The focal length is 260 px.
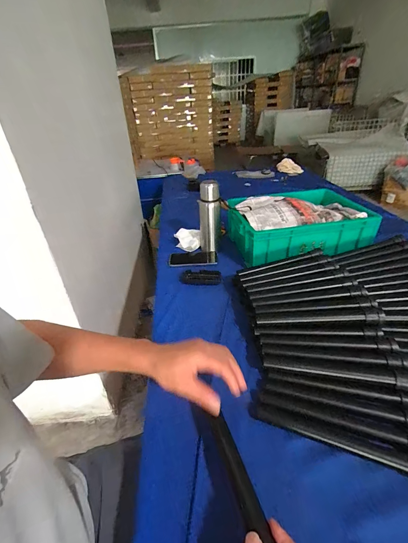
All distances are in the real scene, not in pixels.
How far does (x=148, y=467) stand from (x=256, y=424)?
0.600 feet

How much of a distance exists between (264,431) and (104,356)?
0.281m

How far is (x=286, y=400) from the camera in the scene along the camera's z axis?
46.9cm

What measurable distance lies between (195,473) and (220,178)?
1.437 meters

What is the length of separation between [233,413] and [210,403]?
0.329ft

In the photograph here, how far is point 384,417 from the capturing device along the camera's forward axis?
17.29 inches

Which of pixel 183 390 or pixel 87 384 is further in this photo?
pixel 87 384

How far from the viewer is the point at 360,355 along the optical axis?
50.4 cm

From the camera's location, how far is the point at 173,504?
389 millimetres

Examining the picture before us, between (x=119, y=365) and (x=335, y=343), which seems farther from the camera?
(x=335, y=343)

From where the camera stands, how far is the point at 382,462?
396 millimetres

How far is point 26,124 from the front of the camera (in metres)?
0.427

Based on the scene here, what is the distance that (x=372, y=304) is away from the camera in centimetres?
55.7

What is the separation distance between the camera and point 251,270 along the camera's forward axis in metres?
0.718

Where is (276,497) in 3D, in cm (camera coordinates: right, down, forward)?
(9.6, 30.5, 37.7)

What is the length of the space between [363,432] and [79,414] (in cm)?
107.3

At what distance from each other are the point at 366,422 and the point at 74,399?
3.375ft

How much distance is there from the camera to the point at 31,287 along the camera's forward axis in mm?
740

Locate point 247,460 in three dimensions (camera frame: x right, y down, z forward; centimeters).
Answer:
(6.3, 28.0, 40.9)

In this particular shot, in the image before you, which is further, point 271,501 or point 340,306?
point 340,306

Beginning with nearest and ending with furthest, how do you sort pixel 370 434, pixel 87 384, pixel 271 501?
pixel 271 501 → pixel 370 434 → pixel 87 384

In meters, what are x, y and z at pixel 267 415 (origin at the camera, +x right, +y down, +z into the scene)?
(0.104, 0.238, 0.456)

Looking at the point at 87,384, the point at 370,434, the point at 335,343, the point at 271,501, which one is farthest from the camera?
the point at 87,384
